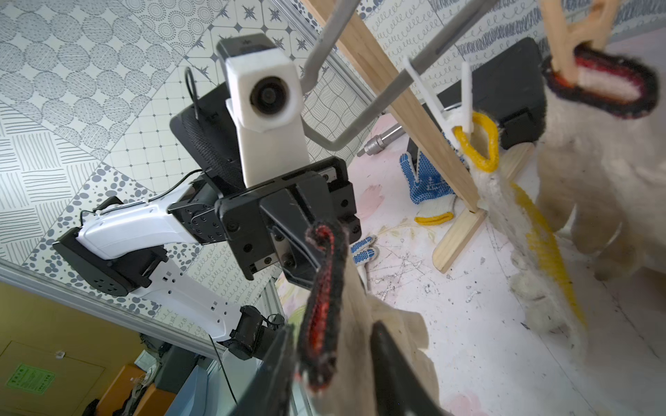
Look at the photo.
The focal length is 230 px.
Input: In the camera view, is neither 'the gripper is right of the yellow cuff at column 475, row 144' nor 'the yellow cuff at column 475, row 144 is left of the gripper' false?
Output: no
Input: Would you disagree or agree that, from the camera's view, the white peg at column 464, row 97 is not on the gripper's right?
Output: disagree
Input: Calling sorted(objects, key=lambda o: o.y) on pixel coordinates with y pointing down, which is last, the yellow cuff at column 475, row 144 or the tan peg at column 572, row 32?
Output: the yellow cuff
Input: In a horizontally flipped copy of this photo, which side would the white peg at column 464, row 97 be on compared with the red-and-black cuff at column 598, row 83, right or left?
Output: right
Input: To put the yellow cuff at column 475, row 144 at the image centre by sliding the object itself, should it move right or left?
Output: left
